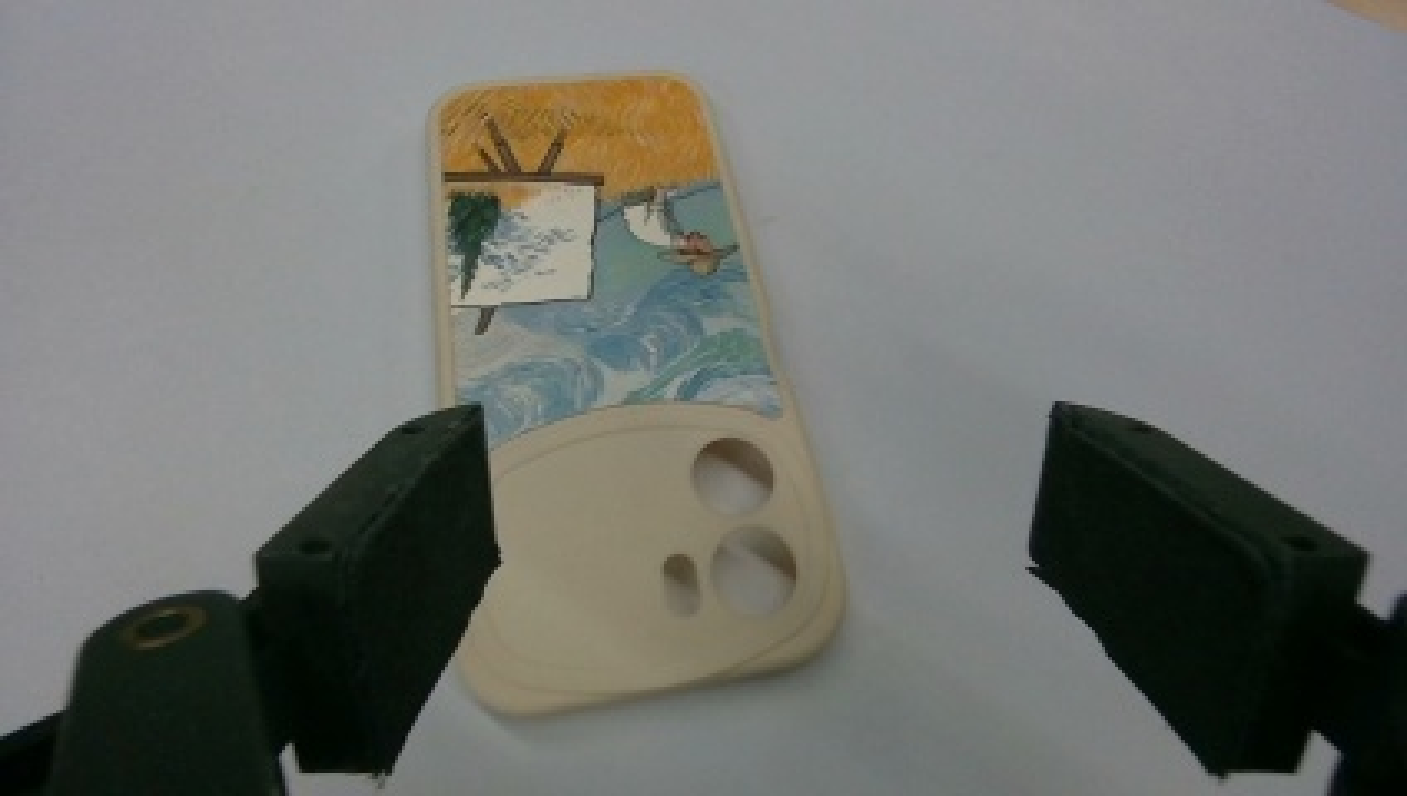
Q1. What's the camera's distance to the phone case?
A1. Measured from the camera, the phone case is 16.6 centimetres away.

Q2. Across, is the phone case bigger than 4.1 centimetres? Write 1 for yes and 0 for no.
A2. 1

